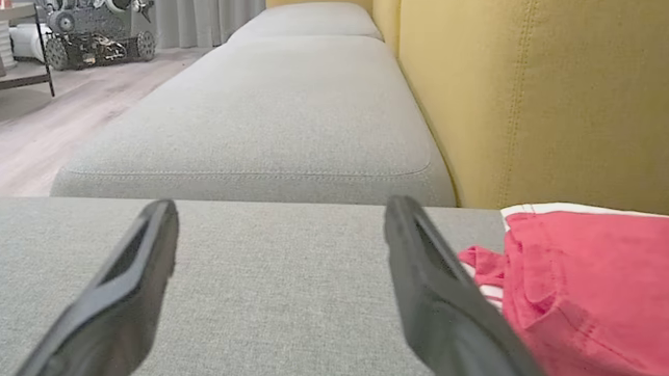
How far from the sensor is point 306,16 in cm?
218.1

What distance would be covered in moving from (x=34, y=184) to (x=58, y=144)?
366 mm

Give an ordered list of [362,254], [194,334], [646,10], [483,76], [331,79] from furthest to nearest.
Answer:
[331,79] > [483,76] > [646,10] > [362,254] > [194,334]

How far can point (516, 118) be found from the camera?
581 mm

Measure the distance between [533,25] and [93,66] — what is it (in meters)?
3.189

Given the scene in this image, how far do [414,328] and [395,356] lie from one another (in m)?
0.211

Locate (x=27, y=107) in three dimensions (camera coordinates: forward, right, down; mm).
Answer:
(2236, -1432, -376)

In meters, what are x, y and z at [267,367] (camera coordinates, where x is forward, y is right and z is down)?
(0.276, -0.036, 0.096)

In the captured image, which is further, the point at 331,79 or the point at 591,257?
the point at 331,79

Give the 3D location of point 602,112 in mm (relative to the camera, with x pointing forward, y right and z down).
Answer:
(552, 271, -77)

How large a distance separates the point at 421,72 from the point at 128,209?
29.29 inches

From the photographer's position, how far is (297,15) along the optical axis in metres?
2.194

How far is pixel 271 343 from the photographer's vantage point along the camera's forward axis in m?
0.292

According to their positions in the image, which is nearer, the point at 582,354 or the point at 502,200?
the point at 582,354

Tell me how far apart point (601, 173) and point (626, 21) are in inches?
6.24

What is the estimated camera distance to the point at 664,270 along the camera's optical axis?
0.822 ft

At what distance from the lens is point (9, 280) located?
0.344 metres

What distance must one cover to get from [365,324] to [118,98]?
2.366m

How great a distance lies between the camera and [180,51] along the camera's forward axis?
3618mm

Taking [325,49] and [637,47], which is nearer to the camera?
[637,47]

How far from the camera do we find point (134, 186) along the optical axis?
654 millimetres

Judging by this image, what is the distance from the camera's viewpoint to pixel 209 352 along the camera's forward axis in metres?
0.283

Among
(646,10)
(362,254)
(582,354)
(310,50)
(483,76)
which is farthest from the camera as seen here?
(310,50)
